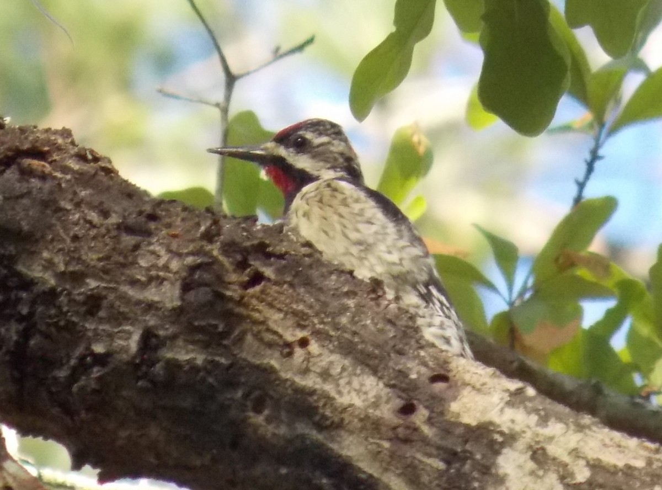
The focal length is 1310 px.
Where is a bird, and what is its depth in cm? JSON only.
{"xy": [354, 222], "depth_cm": 52.1}
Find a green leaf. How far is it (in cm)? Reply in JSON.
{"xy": [244, 171], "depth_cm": 51.0}
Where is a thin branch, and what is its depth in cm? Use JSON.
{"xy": [590, 164], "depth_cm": 51.4}
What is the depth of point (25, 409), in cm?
36.7
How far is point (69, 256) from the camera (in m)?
0.372
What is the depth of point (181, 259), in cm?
37.3
